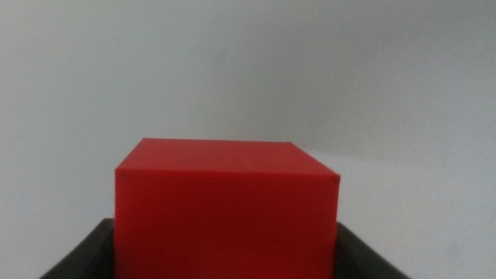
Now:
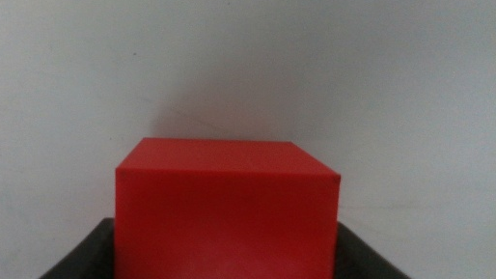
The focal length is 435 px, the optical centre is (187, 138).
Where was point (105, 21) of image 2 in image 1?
[3, 193]
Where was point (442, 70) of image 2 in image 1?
hidden
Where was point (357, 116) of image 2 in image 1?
out of view
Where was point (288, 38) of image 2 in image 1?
hidden
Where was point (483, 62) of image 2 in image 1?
hidden
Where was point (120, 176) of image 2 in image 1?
on the gripper
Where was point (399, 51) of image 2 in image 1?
hidden
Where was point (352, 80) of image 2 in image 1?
hidden
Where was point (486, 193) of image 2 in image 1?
out of view
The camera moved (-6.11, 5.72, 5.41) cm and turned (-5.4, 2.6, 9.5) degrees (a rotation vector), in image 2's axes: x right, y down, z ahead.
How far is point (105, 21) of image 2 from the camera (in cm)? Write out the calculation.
Match in image 1: (3, 193)
Lens distortion: small
With the camera's turn undone = (3, 193) rotated by (5.4, -2.6, -9.5) degrees = (-10, 184)
Shift in y = 184 − 21 = 163 px
Pixels from centre = 184 − 138 = 46 px
Depth = (focal length × move down − pixels from centre × move ahead) ÷ shift = (435 × 5.72 − 46 × 5.41) ÷ 163 = (2488.2 − 248.86) ÷ 163 = 2239.34 ÷ 163 = 13.7 cm
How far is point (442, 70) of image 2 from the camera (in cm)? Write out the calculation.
Match in image 1: hidden, so can't triangulate
Estimated depth ≈ 14.7 cm
